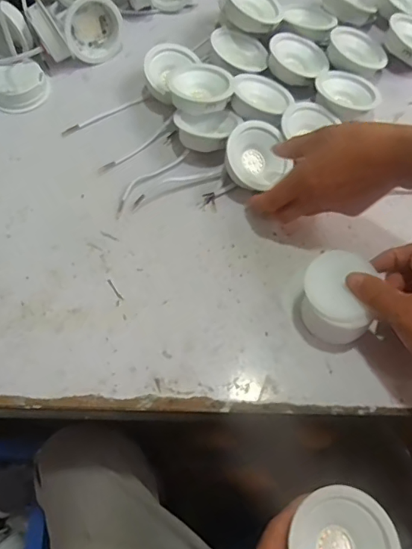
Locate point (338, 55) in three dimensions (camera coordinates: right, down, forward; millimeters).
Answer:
(150, -248, 545)

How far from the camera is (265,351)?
425 mm

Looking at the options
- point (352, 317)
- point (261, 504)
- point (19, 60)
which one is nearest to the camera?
point (352, 317)

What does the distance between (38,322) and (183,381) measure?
5.62 inches

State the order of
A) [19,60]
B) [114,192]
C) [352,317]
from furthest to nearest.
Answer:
1. [19,60]
2. [114,192]
3. [352,317]

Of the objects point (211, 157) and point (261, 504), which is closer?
point (211, 157)

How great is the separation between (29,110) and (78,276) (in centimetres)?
22.3

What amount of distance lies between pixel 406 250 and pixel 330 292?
71 millimetres

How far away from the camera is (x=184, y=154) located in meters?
0.514

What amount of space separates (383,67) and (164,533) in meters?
0.561

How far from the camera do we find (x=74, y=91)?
0.565m

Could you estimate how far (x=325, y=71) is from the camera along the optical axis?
542mm

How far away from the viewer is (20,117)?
545mm

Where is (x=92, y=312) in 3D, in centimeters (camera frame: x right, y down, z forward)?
(-10.4, 3.5, 44.3)

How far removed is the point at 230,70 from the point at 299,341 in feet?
1.020

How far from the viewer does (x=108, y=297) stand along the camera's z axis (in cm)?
44.9

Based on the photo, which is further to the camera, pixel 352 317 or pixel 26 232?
pixel 26 232

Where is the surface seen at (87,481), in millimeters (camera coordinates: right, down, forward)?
(-124, 217, 507)

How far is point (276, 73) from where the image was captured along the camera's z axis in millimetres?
549

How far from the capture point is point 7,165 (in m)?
0.516

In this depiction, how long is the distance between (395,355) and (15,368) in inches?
12.97

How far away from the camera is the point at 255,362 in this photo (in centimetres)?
42.1

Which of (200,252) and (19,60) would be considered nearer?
(200,252)
